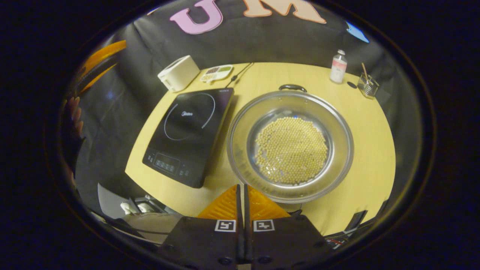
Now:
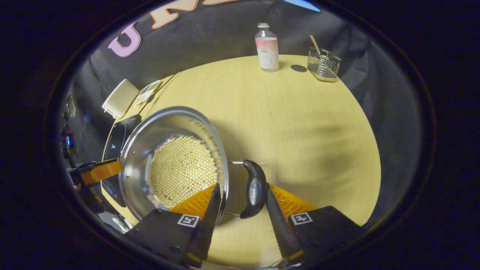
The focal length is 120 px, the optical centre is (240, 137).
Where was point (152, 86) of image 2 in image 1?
[223, 68]
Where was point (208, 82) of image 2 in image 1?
[294, 79]
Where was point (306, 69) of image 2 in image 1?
[356, 86]
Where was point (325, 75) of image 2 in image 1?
[368, 93]
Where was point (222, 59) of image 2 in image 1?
[294, 62]
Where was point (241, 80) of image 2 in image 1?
[320, 85]
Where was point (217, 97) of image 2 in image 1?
hidden
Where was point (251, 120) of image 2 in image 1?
hidden
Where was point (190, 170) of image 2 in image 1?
[304, 141]
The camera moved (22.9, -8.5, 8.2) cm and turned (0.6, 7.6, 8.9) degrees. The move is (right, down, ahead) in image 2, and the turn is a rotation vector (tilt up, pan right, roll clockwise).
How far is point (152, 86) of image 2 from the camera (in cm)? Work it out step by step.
Same point in image 1: (223, 68)
Lens distortion: too large to triangulate
Depth by eye ≈ 44.0 cm
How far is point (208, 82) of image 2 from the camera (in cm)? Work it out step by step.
Same point in image 1: (294, 79)
Lens distortion: too large to triangulate
Depth by eye ≈ 35.3 cm
